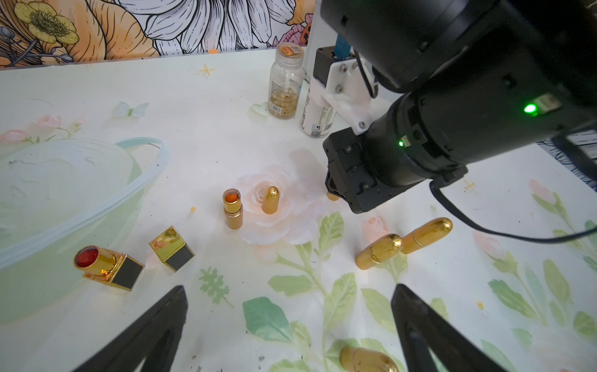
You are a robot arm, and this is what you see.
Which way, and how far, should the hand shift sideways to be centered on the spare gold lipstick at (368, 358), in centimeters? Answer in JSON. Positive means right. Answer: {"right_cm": 5.6}
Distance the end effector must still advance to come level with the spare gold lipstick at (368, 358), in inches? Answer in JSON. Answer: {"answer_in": 0.8}
